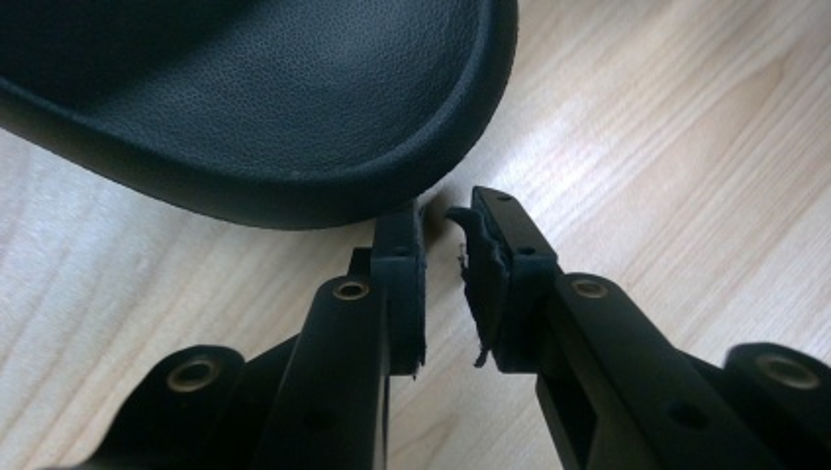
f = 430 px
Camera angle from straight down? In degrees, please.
9 degrees

